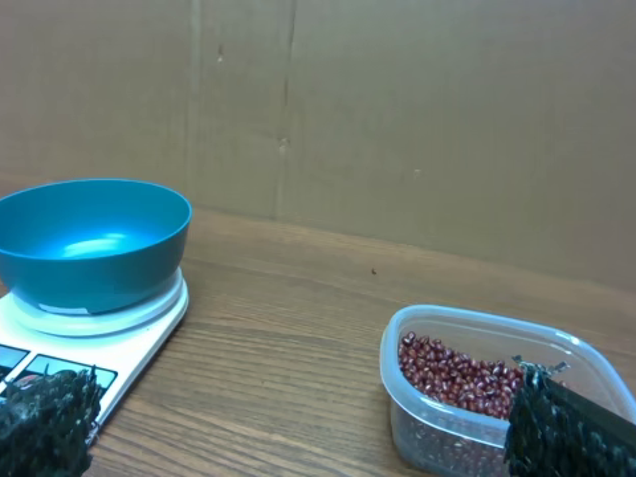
Q1. How far are the gripper fingertips from the blue bowl at (x=80, y=239)? Use centimetres. Round it. Say it as you would aloud.
A1. forty centimetres

Q2. sideways offset the white scale at (x=15, y=342) vs gripper
Use centimetres. Round it. Say it as you would aloud.
A2. twenty-three centimetres to the left

Q3. what depth is the white scale at (x=15, y=342) at
Use centimetres. Round it. Say it as you would aloud.
A3. thirty-three centimetres

